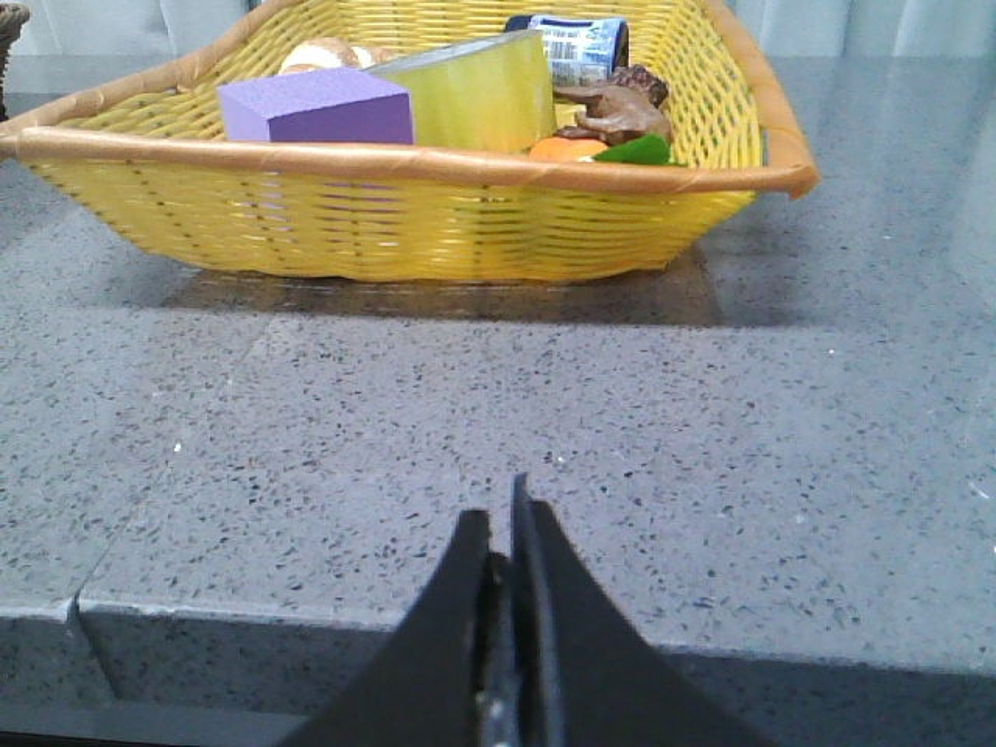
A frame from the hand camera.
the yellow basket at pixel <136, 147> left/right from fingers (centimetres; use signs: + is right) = -13
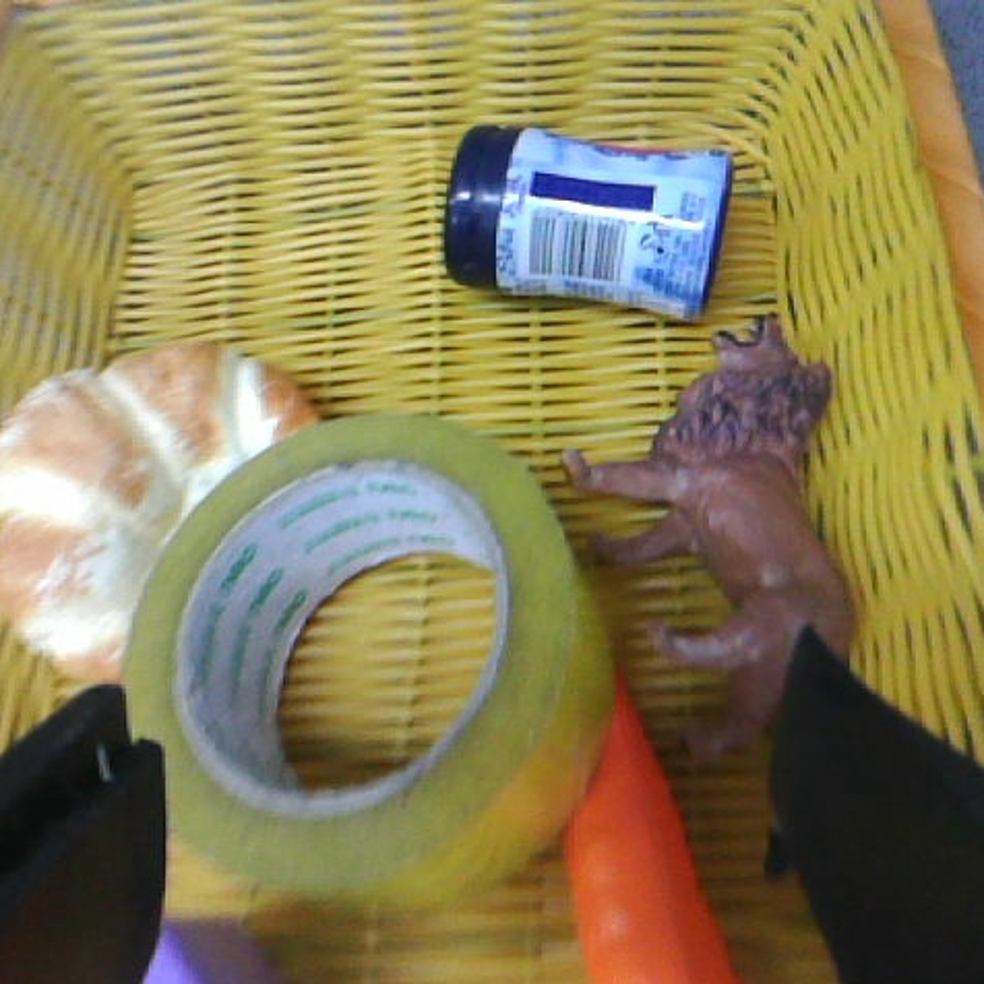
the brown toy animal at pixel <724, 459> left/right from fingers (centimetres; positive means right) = 7
